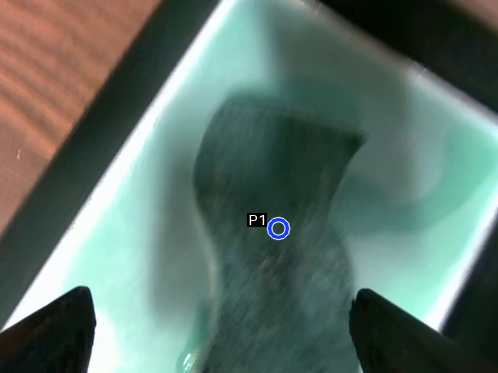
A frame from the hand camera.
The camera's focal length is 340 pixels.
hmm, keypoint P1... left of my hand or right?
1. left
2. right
2
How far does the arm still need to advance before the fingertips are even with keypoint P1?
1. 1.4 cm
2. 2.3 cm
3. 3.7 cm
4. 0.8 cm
3
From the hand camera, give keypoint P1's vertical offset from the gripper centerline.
Up by 0.2 cm
